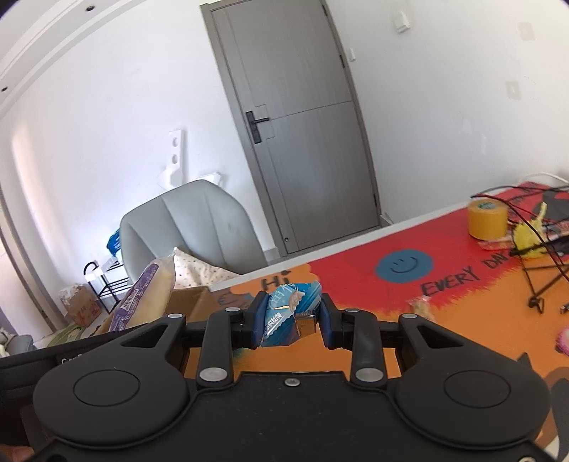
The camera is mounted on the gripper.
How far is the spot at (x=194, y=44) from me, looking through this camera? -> Roughly 1.372 meters.
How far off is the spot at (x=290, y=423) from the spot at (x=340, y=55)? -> Roughly 1.987 meters.
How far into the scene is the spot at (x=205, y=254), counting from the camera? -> Roughly 0.891 meters.
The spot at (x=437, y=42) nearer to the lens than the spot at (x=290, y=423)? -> No.
